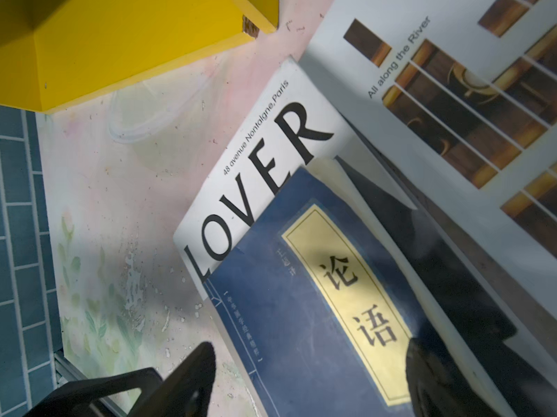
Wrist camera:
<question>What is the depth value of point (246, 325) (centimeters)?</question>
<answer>Looks like 15.1 cm.</answer>
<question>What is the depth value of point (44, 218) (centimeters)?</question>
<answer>Looks like 59.1 cm.</answer>
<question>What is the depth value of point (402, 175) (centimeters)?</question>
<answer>Looks like 12.0 cm.</answer>
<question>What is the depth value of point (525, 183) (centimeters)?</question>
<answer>Looks like 9.1 cm.</answer>
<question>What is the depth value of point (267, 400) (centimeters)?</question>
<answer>Looks like 14.0 cm.</answer>
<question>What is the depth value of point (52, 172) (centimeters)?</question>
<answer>Looks like 51.2 cm.</answer>
